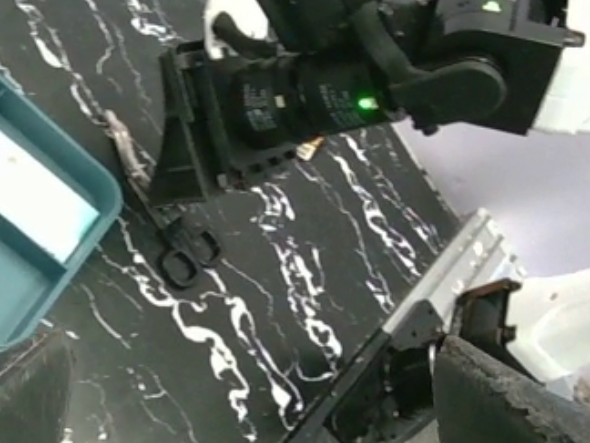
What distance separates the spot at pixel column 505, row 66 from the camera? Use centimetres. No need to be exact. 35
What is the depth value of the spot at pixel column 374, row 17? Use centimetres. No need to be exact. 36
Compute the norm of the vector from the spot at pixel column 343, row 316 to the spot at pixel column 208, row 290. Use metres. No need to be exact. 0.14
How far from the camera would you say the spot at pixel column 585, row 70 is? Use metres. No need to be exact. 0.35
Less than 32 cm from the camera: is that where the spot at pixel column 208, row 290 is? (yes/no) no
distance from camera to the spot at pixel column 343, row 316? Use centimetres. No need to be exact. 63
